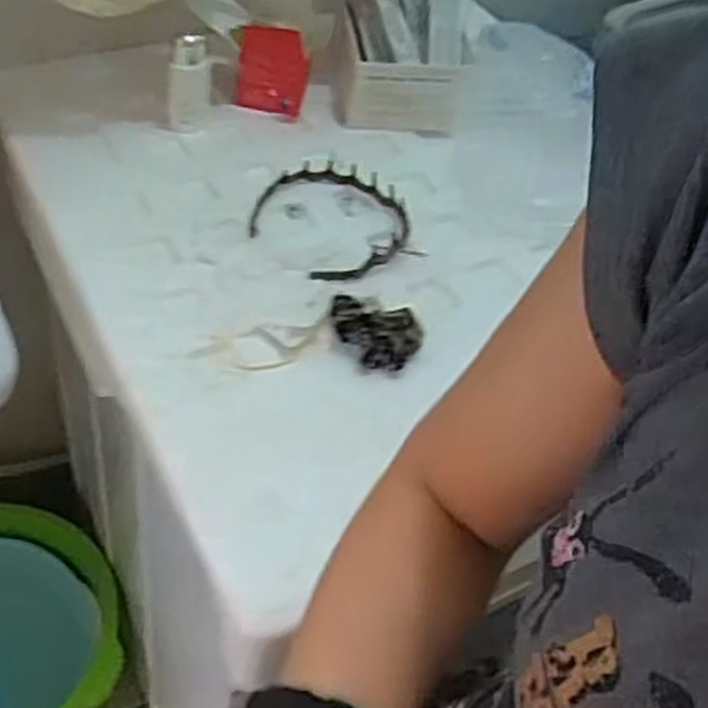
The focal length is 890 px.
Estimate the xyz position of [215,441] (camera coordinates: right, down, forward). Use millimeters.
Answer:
(-103, 65, 657)

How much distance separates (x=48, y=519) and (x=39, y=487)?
5.2 centimetres

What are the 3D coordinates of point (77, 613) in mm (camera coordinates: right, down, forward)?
(-404, 377, 1286)

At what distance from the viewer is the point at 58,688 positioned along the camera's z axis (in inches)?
49.36

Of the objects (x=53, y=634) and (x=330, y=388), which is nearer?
(x=330, y=388)

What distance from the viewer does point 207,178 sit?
85.8 centimetres

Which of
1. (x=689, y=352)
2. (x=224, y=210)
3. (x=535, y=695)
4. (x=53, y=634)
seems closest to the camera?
(x=689, y=352)

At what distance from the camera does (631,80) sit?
0.295 metres

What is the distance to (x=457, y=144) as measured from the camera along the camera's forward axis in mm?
947

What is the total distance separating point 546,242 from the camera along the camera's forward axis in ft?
2.820

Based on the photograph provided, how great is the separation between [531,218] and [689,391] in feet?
2.073

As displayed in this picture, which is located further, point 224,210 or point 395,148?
point 395,148

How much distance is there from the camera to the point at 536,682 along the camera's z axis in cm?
30.1

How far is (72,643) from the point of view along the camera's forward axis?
4.190ft

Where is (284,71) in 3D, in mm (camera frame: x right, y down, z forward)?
(-72, -296, 915)

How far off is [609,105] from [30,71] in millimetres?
790

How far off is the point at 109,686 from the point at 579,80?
923 mm

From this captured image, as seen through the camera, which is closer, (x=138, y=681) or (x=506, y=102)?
(x=506, y=102)

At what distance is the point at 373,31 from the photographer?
3.034 feet

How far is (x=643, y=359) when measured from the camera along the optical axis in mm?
281

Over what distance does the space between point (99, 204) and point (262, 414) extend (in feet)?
0.869

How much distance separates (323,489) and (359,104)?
1.494 ft

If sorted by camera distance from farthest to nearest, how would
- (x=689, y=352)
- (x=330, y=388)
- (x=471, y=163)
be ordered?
(x=471, y=163) > (x=330, y=388) > (x=689, y=352)
